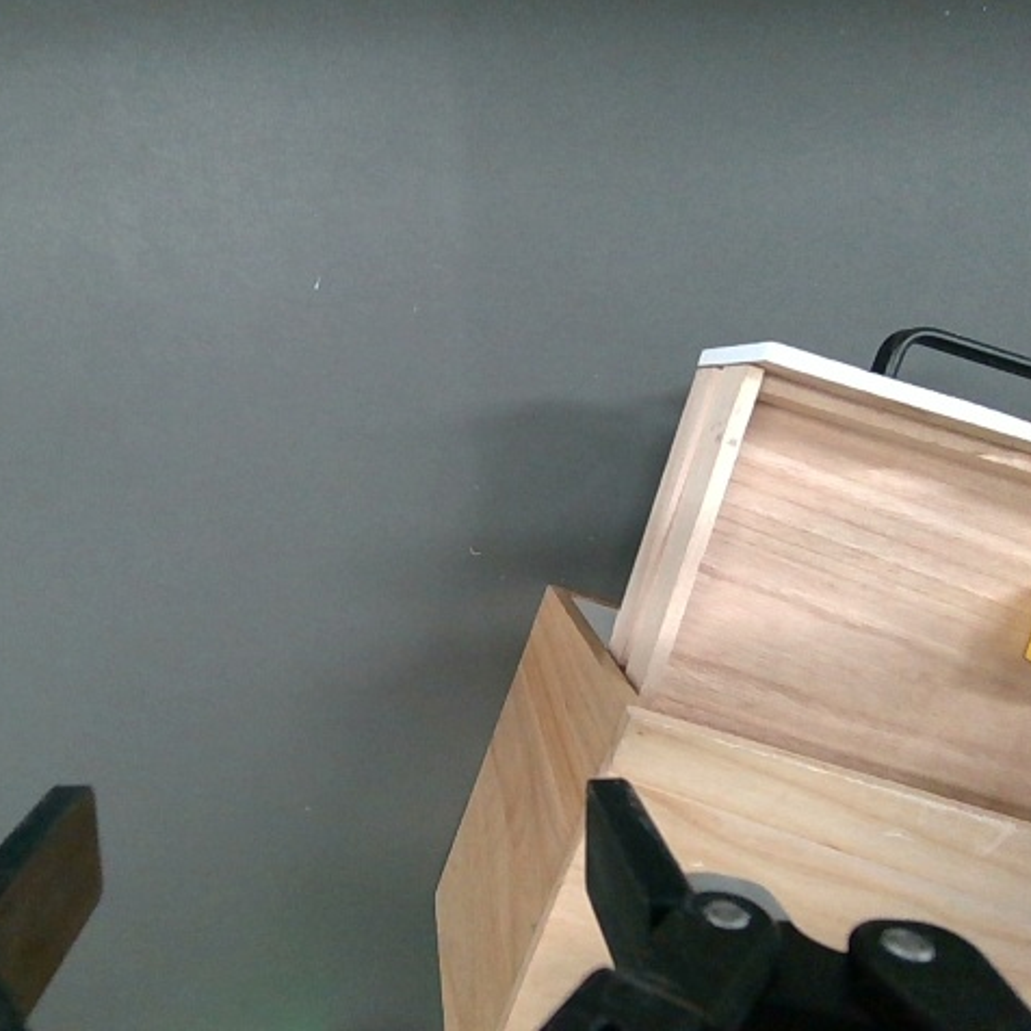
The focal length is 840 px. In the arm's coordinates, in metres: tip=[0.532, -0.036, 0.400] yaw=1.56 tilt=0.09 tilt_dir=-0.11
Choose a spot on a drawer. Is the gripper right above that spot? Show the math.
Drawer: pixel (845, 577)
Where the gripper would land: (389, 502)
Gap right in the picture ≈ 0.248 m
Gap up in the picture ≈ -0.025 m
Picture right, in the arm's axes = (cos(yaw), sin(yaw)) = (cos(1.56), sin(1.56)) = (0.011, 1.000)
Picture up, in the arm's axes = (-sin(yaw), cos(yaw)) = (-1.000, 0.011)
Move = gap right * picture right + gap up * picture up = 0.248 * (0.011, 1.000) + (-0.025) * (-1.000, 0.011) = (0.028, 0.248) m
New position = tip + move = (0.532, -0.036) + (0.028, 0.248) = (0.560, 0.212) m
Length of the move = sqrt(0.028^2 + 0.248^2) = 0.250 m
Lined up (within 0.02 m)? 0.250 >= 0.02, so no
